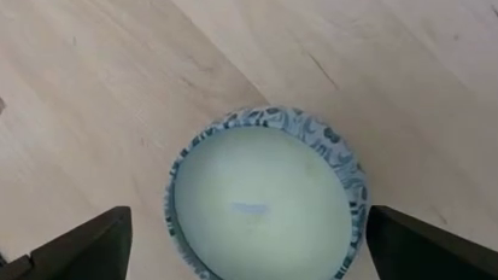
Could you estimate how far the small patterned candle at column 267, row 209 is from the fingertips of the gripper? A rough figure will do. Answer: 0.01 m
